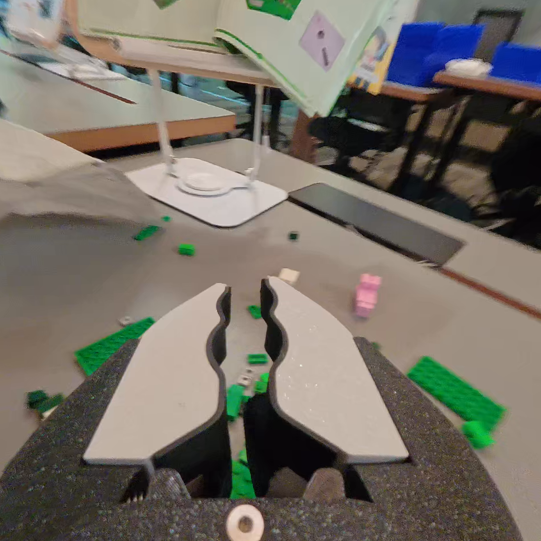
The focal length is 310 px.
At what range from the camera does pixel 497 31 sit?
7.052 feet

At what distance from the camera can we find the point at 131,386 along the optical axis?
7.4cm

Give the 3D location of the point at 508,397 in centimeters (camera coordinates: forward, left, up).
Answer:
(25.1, -18.7, -10.3)

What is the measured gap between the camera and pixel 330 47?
1.162 feet

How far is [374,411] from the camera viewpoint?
7.1 centimetres

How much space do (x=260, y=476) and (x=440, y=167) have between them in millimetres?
1994

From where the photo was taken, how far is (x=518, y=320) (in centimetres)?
33.7

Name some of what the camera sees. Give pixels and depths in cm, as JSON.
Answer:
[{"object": "open booklet", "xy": [281, 15], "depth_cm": 33.3}, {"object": "long green plate", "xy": [456, 394], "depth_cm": 24.0}, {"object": "paper", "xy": [38, 177], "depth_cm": 23.9}]

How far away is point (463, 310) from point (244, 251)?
0.24 m

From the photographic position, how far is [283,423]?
0.07 meters

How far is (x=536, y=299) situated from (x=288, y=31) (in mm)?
386

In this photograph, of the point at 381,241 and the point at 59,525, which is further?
the point at 381,241

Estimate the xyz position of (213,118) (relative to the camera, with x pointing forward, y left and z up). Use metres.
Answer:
(0.695, 0.125, 0.312)

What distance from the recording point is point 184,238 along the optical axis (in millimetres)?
383

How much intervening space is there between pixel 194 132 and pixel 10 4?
716 millimetres

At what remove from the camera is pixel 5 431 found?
173 mm

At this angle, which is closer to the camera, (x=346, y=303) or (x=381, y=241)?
(x=346, y=303)

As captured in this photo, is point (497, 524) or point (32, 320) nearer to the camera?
point (497, 524)
